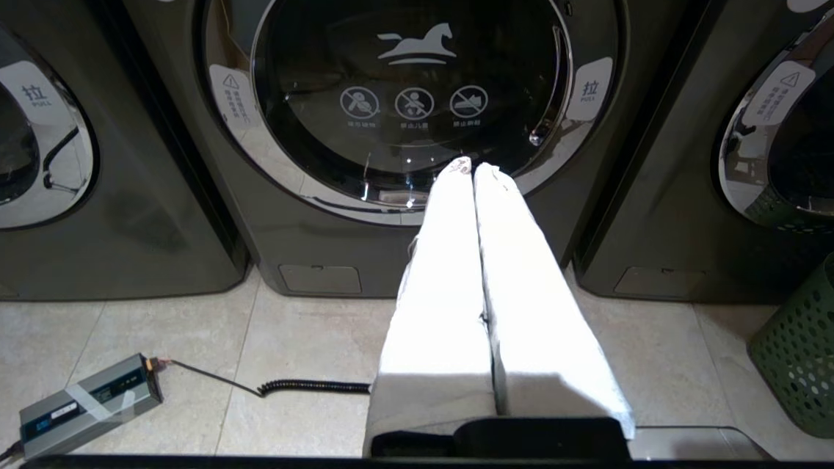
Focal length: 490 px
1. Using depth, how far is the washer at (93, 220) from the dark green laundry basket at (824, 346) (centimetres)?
127.8
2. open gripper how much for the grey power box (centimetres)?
10.5
